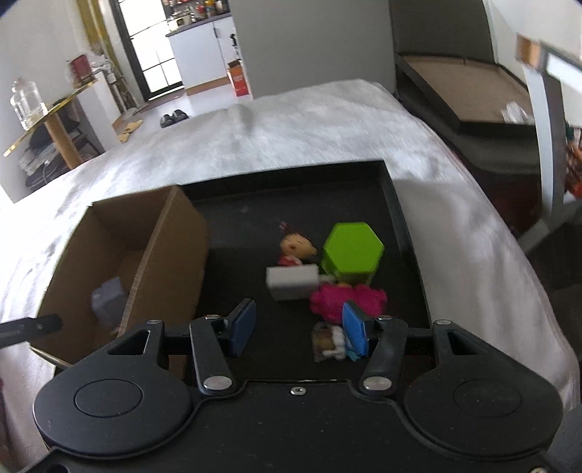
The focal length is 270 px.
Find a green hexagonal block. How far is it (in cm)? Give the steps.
Pixel: (352, 248)
Edge pixels: (341, 282), (363, 222)
Size in the image = √((363 − 341)² + (282 − 222)²) = 64 px
True size ≈ 5.8 cm
Depth = focal length × true size ÷ size in the image = 270 × 5.8 ÷ 64 = 24.5 cm
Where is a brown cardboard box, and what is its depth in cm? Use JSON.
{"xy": [150, 263], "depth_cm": 19.8}
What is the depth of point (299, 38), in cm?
125.3
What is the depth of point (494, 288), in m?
0.223
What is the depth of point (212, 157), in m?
0.502
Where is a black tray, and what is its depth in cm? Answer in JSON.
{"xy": [243, 209], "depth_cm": 36.1}
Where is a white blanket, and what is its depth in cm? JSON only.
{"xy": [479, 279], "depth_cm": 23.3}
